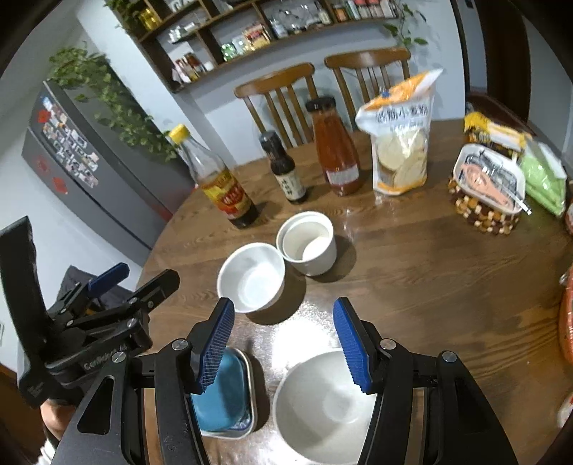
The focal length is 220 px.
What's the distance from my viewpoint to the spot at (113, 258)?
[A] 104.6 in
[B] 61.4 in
[B] 61.4 in
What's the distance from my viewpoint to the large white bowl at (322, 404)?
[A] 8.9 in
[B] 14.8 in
[A] 8.9 in
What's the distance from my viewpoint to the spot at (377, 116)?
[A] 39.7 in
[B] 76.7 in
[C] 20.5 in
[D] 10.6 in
[D] 10.6 in
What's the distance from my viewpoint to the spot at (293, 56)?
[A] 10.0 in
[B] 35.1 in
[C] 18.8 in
[B] 35.1 in
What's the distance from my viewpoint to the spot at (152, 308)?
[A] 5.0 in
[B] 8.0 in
[A] 5.0 in
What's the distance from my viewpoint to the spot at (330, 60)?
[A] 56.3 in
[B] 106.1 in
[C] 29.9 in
[C] 29.9 in
